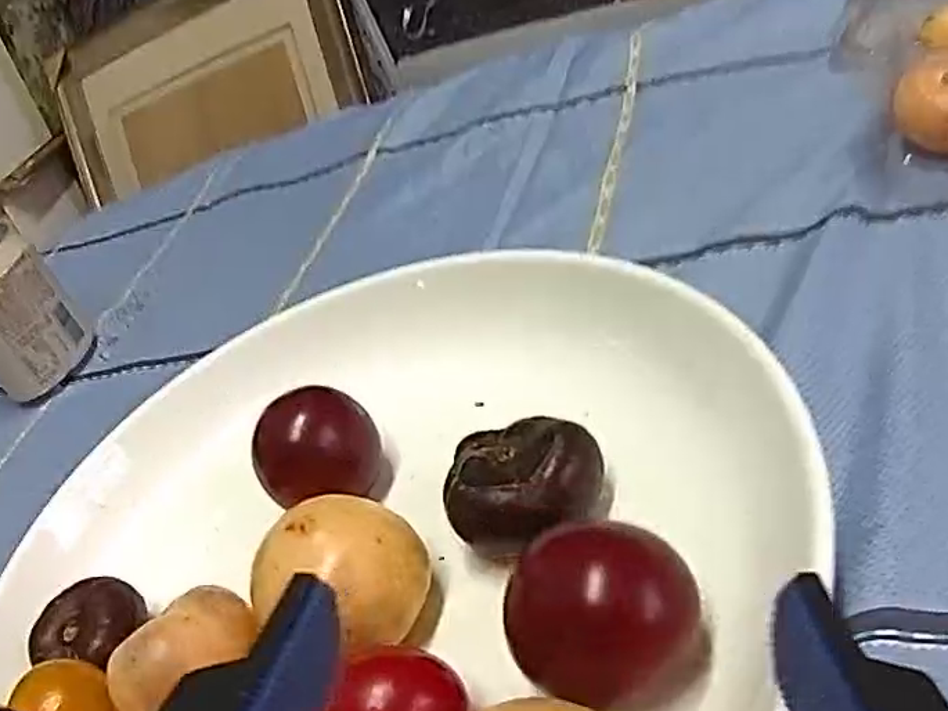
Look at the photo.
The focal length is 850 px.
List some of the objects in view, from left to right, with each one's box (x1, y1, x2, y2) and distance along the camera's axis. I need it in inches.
1. dark wrinkled fruit: [28, 577, 149, 668]; 8.7 in
2. yellow potato: [250, 494, 432, 654]; 7.7 in
3. dark wrinkled fruit: [443, 416, 605, 551]; 8.1 in
4. red tomato: [502, 521, 700, 710]; 6.2 in

